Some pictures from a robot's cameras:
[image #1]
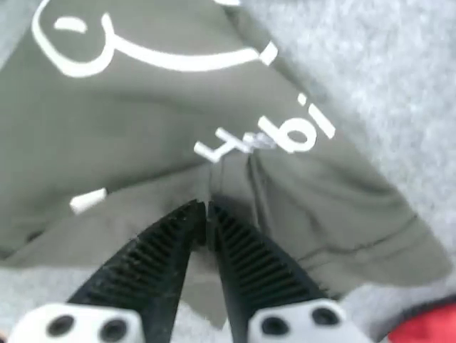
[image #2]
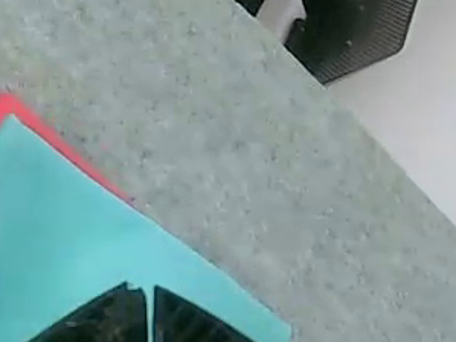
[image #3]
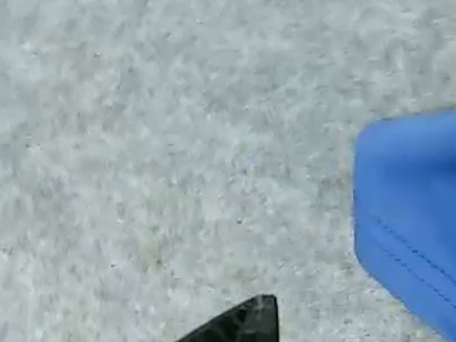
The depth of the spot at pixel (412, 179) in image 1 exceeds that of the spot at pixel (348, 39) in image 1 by 1 inch.
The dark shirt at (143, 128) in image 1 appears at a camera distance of 5 inches.
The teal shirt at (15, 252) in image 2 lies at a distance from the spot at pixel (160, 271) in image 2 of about 3 inches.
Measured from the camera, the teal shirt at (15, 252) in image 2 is 11 inches away.
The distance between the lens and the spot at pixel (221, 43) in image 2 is 18 inches.
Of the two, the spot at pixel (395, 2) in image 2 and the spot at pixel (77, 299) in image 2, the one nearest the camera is the spot at pixel (77, 299) in image 2.
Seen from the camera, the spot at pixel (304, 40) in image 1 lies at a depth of 5 inches.
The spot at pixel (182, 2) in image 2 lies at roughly 18 inches from the camera.
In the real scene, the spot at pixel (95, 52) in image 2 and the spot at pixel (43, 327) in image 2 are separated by 7 inches, point to point.
